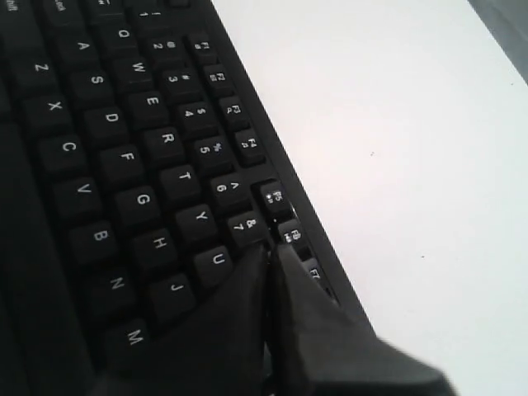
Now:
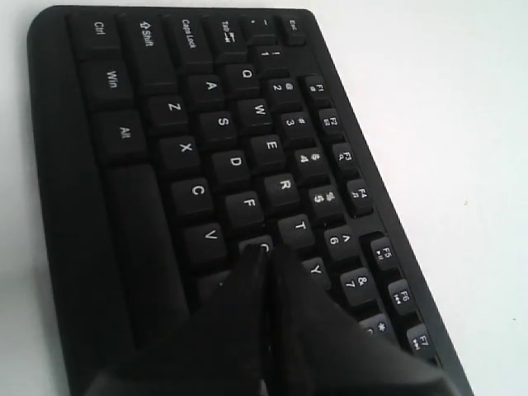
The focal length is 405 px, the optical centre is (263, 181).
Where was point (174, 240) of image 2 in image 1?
[43, 197]
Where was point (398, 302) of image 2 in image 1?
[289, 240]
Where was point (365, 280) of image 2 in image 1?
[254, 222]
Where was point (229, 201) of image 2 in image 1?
[105, 156]
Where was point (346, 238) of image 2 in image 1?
[235, 185]
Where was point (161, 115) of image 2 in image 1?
[26, 76]
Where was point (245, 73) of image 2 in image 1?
[121, 32]
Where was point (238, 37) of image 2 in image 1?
[114, 1]
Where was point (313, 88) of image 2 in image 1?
[197, 46]
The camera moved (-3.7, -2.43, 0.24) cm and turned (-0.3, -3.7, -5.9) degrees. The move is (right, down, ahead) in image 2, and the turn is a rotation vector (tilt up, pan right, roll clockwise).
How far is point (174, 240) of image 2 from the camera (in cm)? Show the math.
Match in image 1: (43, 197)
Lens distortion: small
With the camera's turn undone = (43, 197) rotated by (0.3, 3.7, 5.9) degrees = (75, 174)
Shift in x = 75 - 174 = -99 px
Pixels from centre = 75 - 263 = -188 px
Depth = (focal length * move right - pixels from centre * move ahead) / shift = (405 * (-3.7) - (-188) * 0.24) / (-99) = (-1498.5 - (-45.12)) / (-99) = -1453.38 / (-99) = 14.7 cm
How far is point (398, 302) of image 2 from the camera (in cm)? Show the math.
Match in image 1: (289, 240)
Lens distortion: small
With the camera's turn undone = (289, 240) rotated by (0.3, 3.7, 5.9) degrees = (309, 242)
Shift in x = 309 - 398 = -89 px
Pixels from centre = 309 - 263 = 46 px
Depth = (focal length * move right - pixels from centre * move ahead) / shift = (405 * (-3.7) - 46 * 0.24) / (-89) = (-1498.5 - 11.04) / (-89) = -1509.54 / (-89) = 17.0 cm
